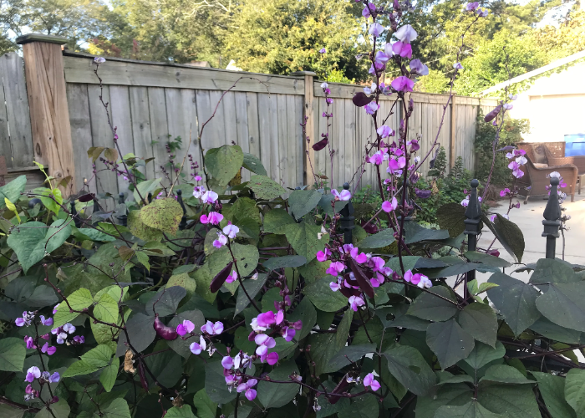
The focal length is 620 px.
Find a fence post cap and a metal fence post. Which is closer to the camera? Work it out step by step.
Fence post cap: pixel (41, 38), depth ≈ 215.5 cm
Metal fence post: pixel (472, 225), depth ≈ 114.4 cm
Depths: 114.4 < 215.5
Closer to the camera: metal fence post
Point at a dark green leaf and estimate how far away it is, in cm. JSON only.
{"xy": [38, 240], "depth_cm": 116.0}
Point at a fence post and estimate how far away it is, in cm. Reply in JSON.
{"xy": [49, 105], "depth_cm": 220.8}
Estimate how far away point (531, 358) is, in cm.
101.2
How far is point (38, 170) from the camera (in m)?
2.238
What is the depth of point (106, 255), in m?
1.193
